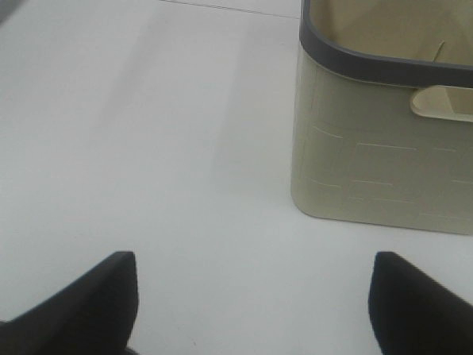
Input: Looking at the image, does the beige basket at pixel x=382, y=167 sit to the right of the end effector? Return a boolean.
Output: True
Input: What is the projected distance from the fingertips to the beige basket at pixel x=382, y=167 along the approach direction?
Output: 8.6 in
